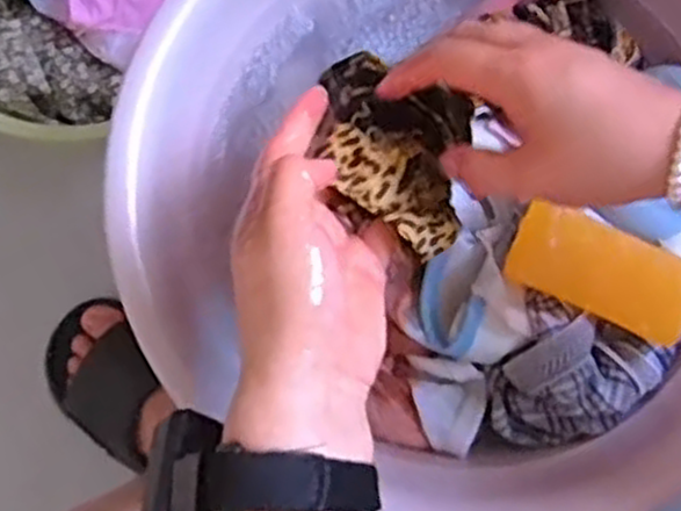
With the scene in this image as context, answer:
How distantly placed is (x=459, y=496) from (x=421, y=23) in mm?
299

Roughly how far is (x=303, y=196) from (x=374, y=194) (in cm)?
6.2

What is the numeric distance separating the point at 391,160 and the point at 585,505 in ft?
0.697

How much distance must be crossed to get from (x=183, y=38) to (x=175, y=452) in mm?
265

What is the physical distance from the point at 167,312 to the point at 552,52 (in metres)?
0.255

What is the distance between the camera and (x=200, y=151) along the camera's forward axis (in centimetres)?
56.0

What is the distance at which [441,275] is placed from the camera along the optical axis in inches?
21.02

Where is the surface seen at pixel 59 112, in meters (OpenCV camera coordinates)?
(-0.266, -0.138, 0.851)

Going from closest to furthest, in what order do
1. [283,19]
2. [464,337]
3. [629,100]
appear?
[629,100] → [464,337] → [283,19]

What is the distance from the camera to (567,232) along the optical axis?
0.499 metres

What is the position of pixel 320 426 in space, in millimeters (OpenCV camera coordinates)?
(-7, 68, 371)

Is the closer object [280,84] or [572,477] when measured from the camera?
[572,477]

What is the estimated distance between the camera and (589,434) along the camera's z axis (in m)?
0.516

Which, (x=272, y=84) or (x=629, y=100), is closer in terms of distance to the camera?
(x=629, y=100)

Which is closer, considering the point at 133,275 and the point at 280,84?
the point at 133,275

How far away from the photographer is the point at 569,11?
53.2 centimetres

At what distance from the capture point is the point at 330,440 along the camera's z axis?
371 mm

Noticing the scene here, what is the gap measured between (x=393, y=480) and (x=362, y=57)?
23.2 cm

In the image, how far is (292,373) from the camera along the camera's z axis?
370 millimetres

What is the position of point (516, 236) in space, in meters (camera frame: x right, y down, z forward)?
(0.102, -0.012, 0.509)

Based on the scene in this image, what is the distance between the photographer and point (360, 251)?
44.1 centimetres

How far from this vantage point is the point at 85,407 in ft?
2.919

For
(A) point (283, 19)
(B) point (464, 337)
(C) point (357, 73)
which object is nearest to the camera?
(C) point (357, 73)
